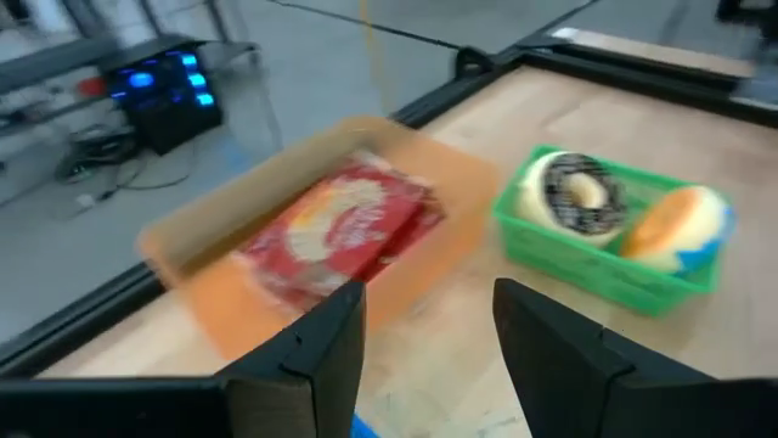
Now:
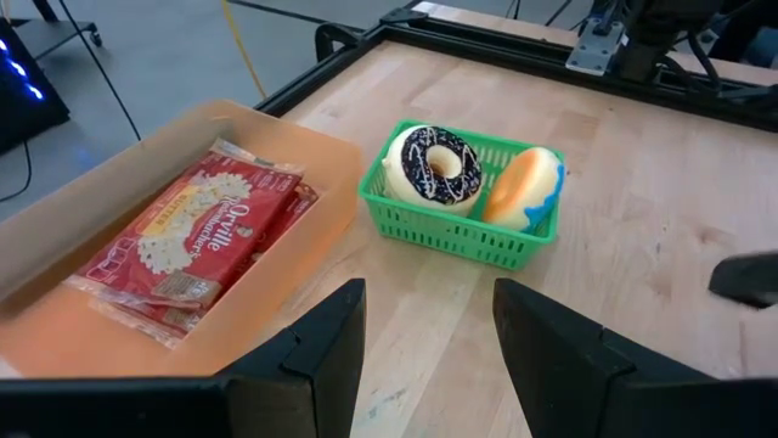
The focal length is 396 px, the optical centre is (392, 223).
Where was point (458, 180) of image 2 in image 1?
[600, 211]
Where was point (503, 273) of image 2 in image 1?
[639, 316]
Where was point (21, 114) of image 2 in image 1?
[191, 116]
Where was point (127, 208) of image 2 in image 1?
[279, 201]
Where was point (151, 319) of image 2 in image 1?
[290, 301]
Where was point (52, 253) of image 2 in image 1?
[221, 231]
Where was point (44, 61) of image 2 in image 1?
[216, 74]
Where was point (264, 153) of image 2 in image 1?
[399, 165]
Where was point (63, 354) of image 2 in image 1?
[219, 317]
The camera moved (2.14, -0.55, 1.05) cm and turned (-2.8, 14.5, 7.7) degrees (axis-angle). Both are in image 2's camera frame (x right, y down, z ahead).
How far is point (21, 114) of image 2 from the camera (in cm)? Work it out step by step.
Match in image 1: (191, 116)
Lens distortion: small
With the camera's turn undone = (191, 116) rotated by (2.8, -14.5, -7.7) degrees = (20, 113)
Parallax in x = 20 - 21 = -1 px, too small to triangulate
Estimated depth ≈ 189.1 cm
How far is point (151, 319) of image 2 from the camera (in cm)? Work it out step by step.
Match in image 1: (290, 301)
Lens distortion: small
With the camera's turn undone = (290, 301) rotated by (2.8, -14.5, -7.7) degrees = (187, 309)
Parallax in x = 187 - 151 = 36 px
Pixels from centre = 187 - 392 = -205 px
Depth = (focal length · move right - pixels from centre · move ahead) / parallax = (396 · 2.14 - (-205) · 1.05) / 36 = (847.44 - (-215.25)) / 36 = 1062.69 / 36 = 29.5 cm
